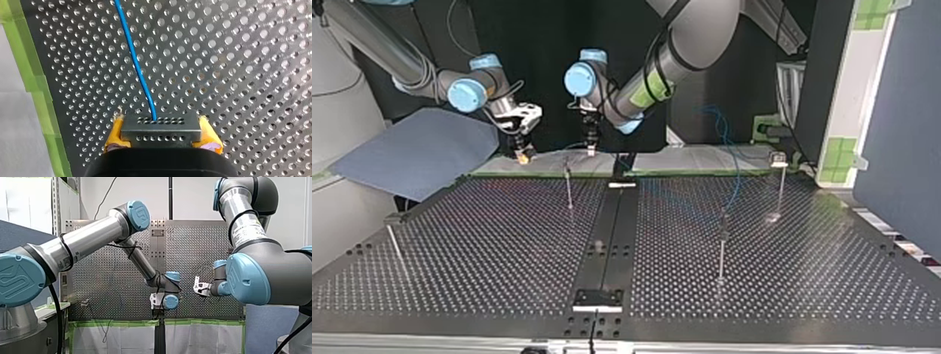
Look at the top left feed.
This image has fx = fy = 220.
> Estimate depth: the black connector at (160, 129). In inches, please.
4.4 in
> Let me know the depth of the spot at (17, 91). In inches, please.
15.7 in
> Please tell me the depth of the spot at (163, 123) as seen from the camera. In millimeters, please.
119 mm
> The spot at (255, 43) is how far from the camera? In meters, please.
0.271 m
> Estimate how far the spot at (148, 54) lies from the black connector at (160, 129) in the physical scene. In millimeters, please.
210 mm
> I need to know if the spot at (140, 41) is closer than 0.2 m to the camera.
nope
